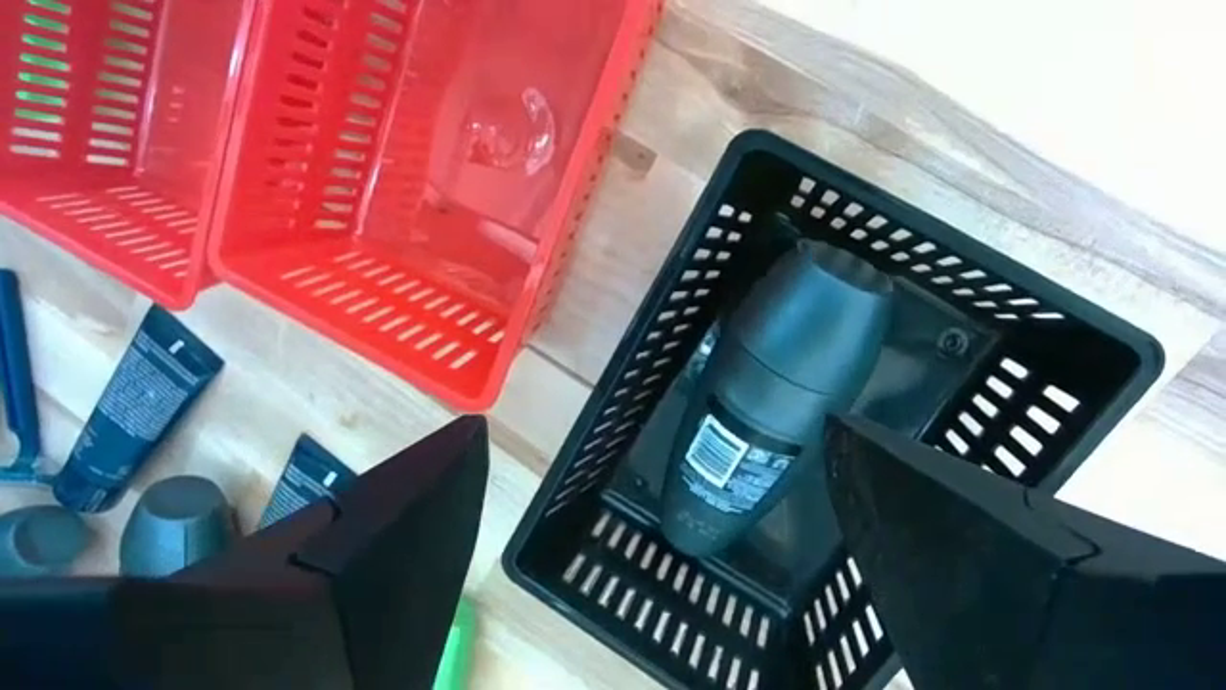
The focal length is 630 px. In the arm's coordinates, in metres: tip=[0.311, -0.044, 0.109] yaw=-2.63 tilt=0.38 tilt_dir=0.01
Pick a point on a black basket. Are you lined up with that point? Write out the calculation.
Black basket: pixel (717, 629)
Where the gripper would land: (733, 361)
Offset right in the picture ≈ -0.004 m
Offset up in the picture ≈ -0.097 m
Picture right, in the arm's axes = (cos(yaw), sin(yaw)) = (cos(-2.63), sin(-2.63)) = (-0.872, -0.490)
Picture up, in the arm's axes = (-sin(yaw), cos(yaw)) = (0.490, -0.872)
Move = offset right × picture right + offset up × picture up = -0.004 × (-0.872, -0.490) + (-0.097) × (0.490, -0.872) = (-0.044, 0.087) m
Target = tip + move = (0.311, -0.044) + (-0.044, 0.087) = (0.267, 0.043) m
Length of the move = √((-0.044)² + 0.087²) = 0.097 m
Lined up (within 0.02 m)? 0.097 ≥ 0.02, so no
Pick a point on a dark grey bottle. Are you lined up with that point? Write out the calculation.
Dark grey bottle: pixel (797, 345)
Where the gripper would land: (733, 361)
Offset right in the picture ≈ 0.017 m
Offset up in the picture ≈ 0.006 m
Picture right, in the arm's axes = (cos(yaw), sin(yaw)) = (cos(-2.63), sin(-2.63)) = (-0.872, -0.490)
Picture up, in the arm's axes = (-sin(yaw), cos(yaw)) = (0.490, -0.872)
Move = offset right × picture right + offset up × picture up = 0.017 × (-0.872, -0.490) + 0.006 × (0.490, -0.872) = (-0.012, -0.014) m
Target = tip + move = (0.311, -0.044) + (-0.012, -0.014) = (0.299, -0.058) m
Length of the move = √((-0.012)² + (-0.014)²) = 0.018 m
Lined up (within 0.02 m)? 0.018 < 0.02, so yes
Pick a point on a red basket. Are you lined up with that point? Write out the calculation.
Red basket: pixel (428, 115)
Where the gripper would land: (733, 361)
Offset right in the picture ≈ -0.123 m
Offset up in the picture ≈ 0.079 m
Picture right, in the arm's axes = (cos(yaw), sin(yaw)) = (cos(-2.63), sin(-2.63)) = (-0.872, -0.490)
Picture up, in the arm's axes = (-sin(yaw), cos(yaw)) = (0.490, -0.872)
Move = offset right × picture right + offset up × picture up = -0.123 × (-0.872, -0.490) + 0.079 × (0.490, -0.872) = (0.146, -0.009) m
Target = tip + move = (0.311, -0.044) + (0.146, -0.009) = (0.457, -0.053) m
Length of the move = √(0.146² + (-0.009)²) = 0.146 m
Lined up (within 0.02 m)? 0.146 ≥ 0.02, so no
